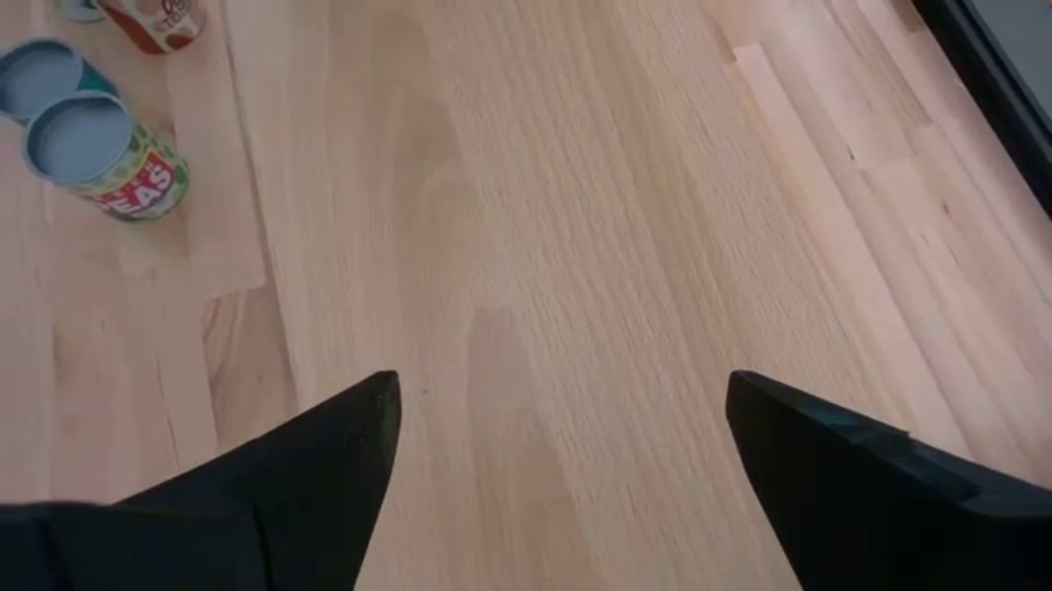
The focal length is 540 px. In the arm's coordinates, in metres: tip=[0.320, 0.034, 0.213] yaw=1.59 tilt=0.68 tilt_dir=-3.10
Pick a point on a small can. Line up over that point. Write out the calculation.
Small can: pixel (170, 30)
Where the gripper would land: (557, 424)
Offset right in the image ≈ -0.270 m
Offset up in the image ≈ 0.291 m
Image right, in the arm's axes = (cos(yaw), sin(yaw)) = (cos(1.59), sin(1.59)) = (-0.019, 1.000)
Image up, in the arm's axes = (-sin(yaw), cos(yaw)) = (-1.000, -0.019)
Move = offset right · image right + offset up · image up = -0.270 · (-0.019, 1.000) + 0.291 · (-1.000, -0.019) = (-0.286, -0.276) m
New position = tip + move = (0.320, 0.034) + (-0.286, -0.276) = (0.034, -0.242) m
Distance to move = √((-0.286)² + (-0.276)²) = 0.397 m
Lined up before moving (within 0.02 m)? 0.397 ≥ 0.02, so no
